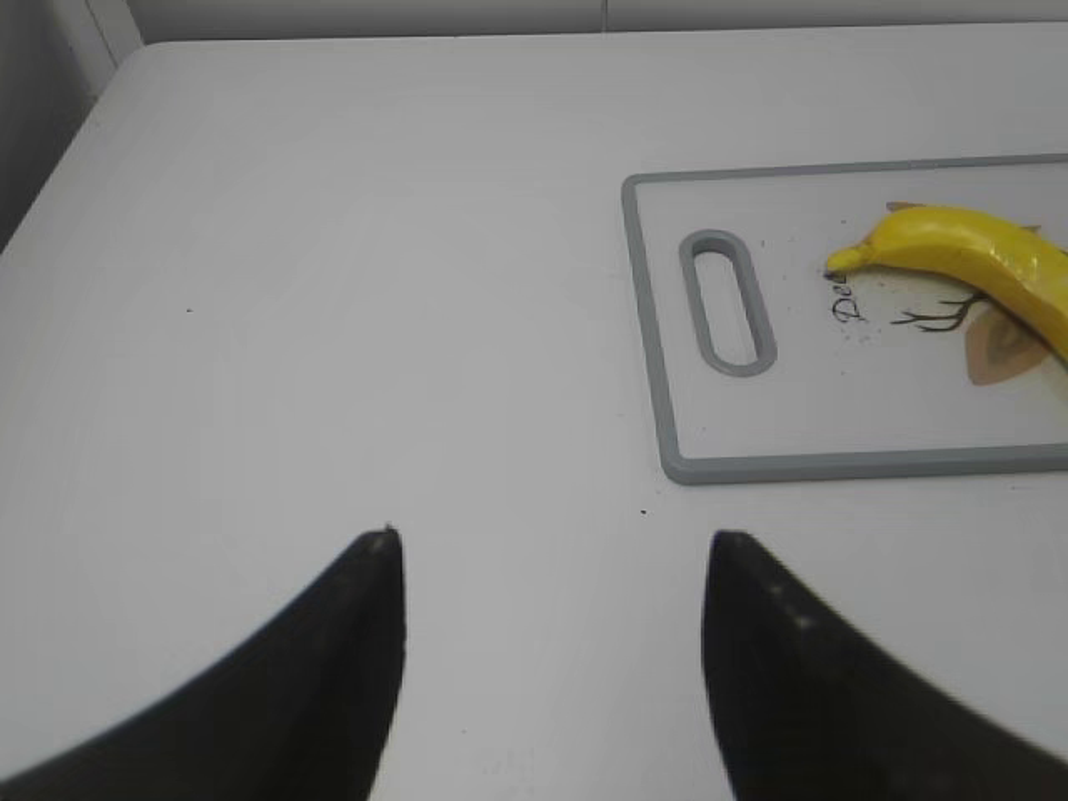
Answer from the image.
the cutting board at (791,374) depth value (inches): 16.6
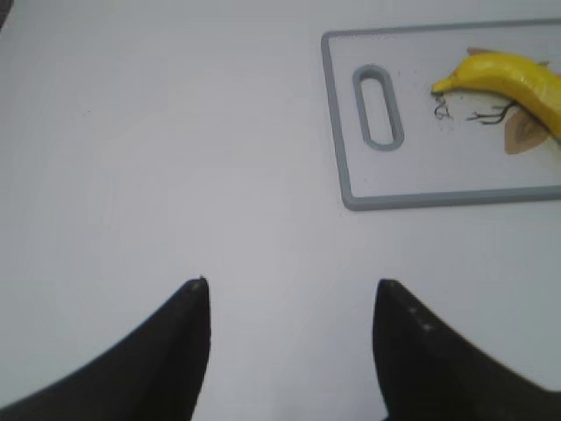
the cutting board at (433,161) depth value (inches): 16.0
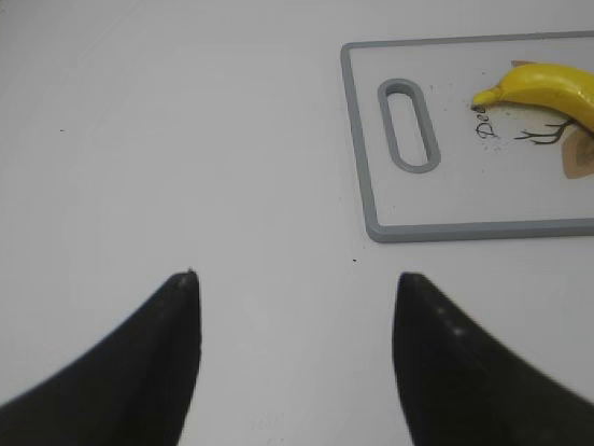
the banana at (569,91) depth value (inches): 17.2
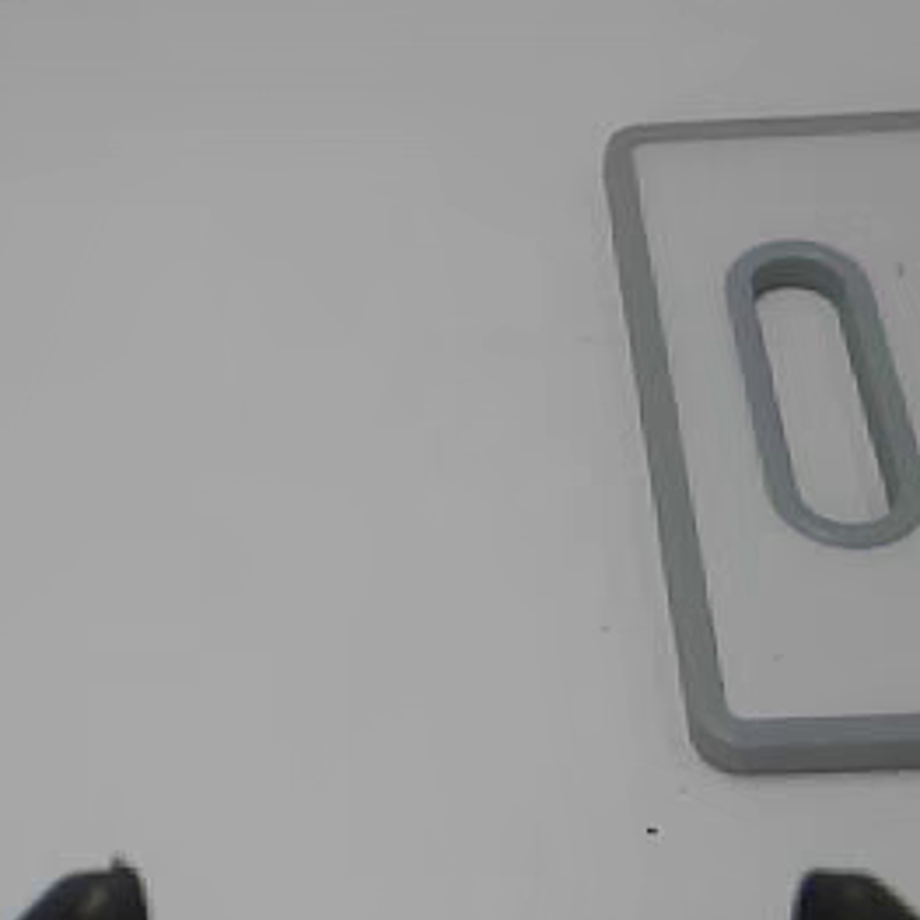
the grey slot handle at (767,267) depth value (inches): 19.2
